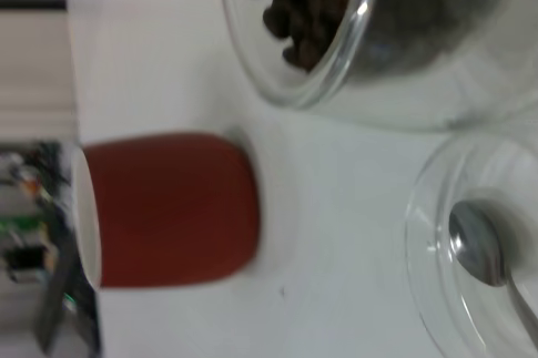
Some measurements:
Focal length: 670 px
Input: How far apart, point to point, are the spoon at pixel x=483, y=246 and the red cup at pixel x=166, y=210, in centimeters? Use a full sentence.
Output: Measured point to point, the spoon at pixel x=483, y=246 and the red cup at pixel x=166, y=210 are 21.3 cm apart.
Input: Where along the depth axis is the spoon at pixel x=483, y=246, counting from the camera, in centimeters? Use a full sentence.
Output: By my estimate, the spoon at pixel x=483, y=246 is 19.5 cm from the camera.
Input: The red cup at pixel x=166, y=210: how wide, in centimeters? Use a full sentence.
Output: From the image, the width of the red cup at pixel x=166, y=210 is estimated at 11.1 cm.
